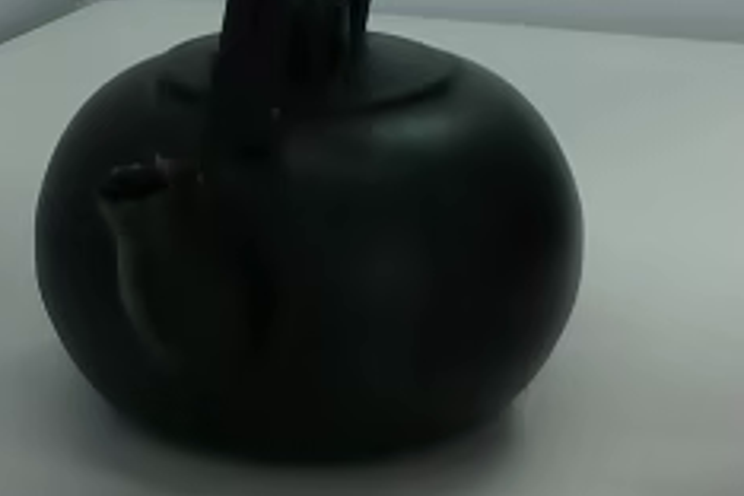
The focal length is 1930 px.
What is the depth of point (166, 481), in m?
0.45
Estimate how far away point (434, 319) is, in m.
0.42
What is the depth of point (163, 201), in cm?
37.5
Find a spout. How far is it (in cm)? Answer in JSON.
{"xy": [186, 290], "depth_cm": 39.7}
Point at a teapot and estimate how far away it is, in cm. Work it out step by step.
Pixel: (313, 227)
Edges: (167, 52), (567, 319)
Apparent size = √((567 − 167)² + (319 − 52)²) = 481 px
Actual size ≈ 11.2 cm
Depth = focal length × actual size / apparent size = 1930 × 11.2 / 481 = 44.9 cm
